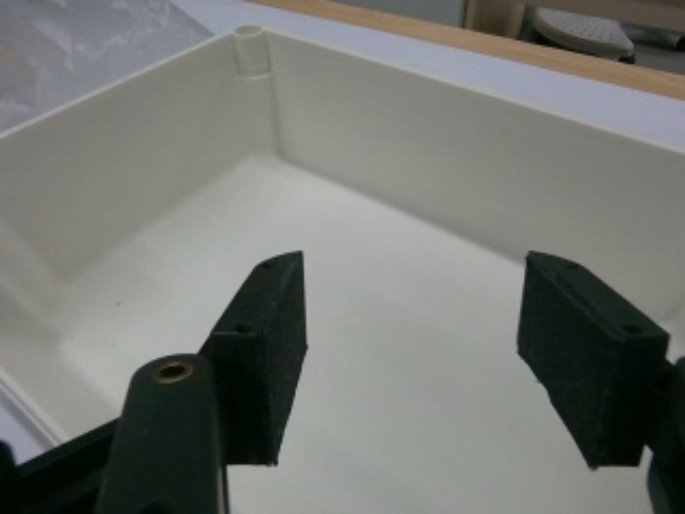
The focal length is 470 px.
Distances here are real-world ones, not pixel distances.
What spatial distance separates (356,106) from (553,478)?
19.8 cm

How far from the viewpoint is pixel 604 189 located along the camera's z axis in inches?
7.58

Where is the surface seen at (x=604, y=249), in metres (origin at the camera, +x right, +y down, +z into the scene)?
(0.120, -0.003, 0.205)

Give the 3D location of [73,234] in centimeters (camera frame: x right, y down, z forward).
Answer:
(-13.3, -1.1, 23.9)

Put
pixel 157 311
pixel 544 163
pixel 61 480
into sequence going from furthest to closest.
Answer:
pixel 157 311, pixel 544 163, pixel 61 480

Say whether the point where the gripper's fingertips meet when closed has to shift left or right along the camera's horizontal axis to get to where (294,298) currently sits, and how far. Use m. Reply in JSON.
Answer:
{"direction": "left", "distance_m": 0.026}

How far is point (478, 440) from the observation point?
0.175 metres

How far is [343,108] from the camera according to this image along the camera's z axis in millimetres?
259

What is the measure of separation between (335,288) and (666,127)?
271 mm

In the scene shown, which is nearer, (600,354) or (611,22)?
(600,354)

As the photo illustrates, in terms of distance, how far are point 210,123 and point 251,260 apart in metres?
0.090

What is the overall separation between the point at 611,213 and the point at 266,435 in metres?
0.184

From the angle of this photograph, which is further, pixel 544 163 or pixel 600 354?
pixel 544 163

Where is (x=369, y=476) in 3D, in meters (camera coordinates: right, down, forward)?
(0.010, 0.081, 0.170)

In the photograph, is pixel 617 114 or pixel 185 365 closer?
pixel 185 365

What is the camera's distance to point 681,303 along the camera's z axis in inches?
7.63

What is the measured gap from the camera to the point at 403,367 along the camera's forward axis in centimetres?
20.0

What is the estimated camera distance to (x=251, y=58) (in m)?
0.273

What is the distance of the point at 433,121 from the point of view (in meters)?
0.228

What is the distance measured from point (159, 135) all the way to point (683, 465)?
26.0cm

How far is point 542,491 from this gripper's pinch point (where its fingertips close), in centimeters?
10.7

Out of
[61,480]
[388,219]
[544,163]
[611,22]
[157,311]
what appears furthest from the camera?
[611,22]

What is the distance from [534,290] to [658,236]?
134mm

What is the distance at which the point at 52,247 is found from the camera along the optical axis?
23.4cm

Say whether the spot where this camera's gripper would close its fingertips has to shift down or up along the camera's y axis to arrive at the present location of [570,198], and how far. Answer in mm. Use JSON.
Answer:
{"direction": "up", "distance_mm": 33}

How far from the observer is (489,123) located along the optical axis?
21.1cm

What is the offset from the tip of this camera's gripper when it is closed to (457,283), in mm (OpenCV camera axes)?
(41, 7, 118)
